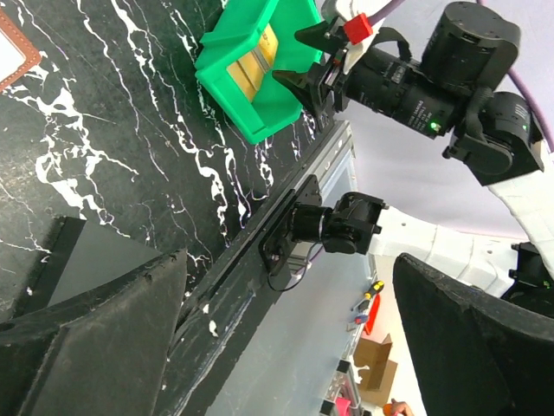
How far from the camera would you say the spot at (x=469, y=290) is? In cm, please.
9.8
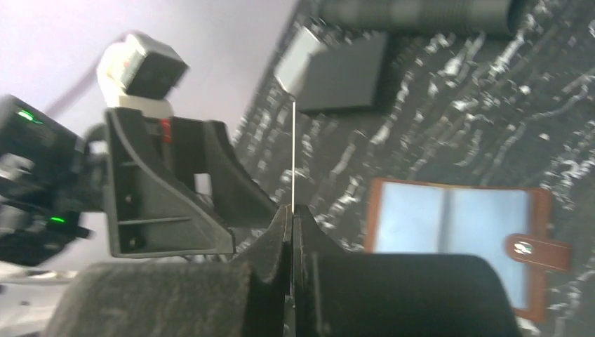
How far from the camera would you say the spot at (x=186, y=112) is? In cm, please.
69.9
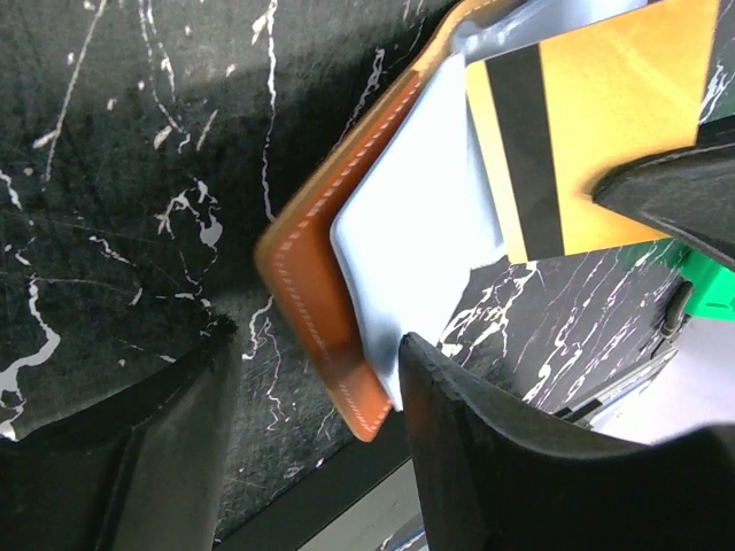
How far from the camera would you say the spot at (x=677, y=116) is? In cm, please.
13.8
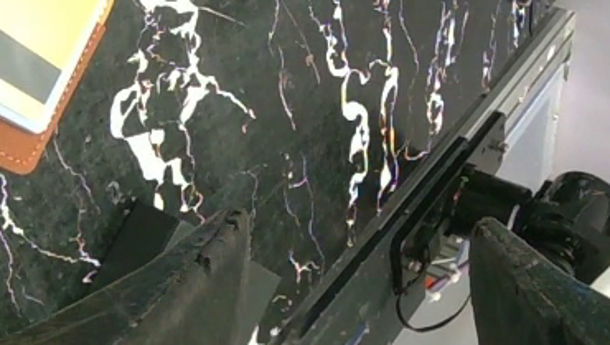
How far from the camera would you say the spot at (x=15, y=144) is? In cm, please.
23.7
